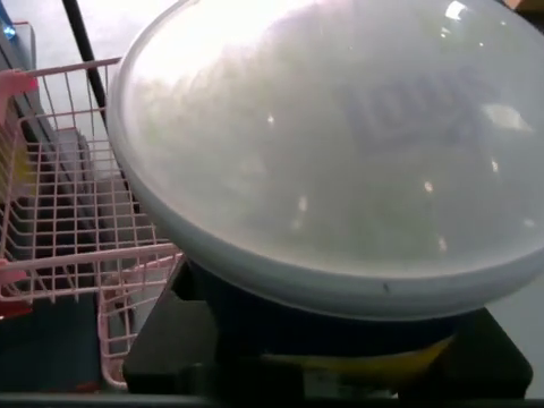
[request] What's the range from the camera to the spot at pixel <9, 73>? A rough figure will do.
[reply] 20 inches
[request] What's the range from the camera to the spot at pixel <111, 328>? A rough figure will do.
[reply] 36 inches
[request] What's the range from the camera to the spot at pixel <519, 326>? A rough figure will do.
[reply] 47 inches
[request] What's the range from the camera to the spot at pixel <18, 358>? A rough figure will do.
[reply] 33 inches
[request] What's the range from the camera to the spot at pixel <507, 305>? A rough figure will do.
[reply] 49 inches
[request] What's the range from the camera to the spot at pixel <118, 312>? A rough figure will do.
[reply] 36 inches
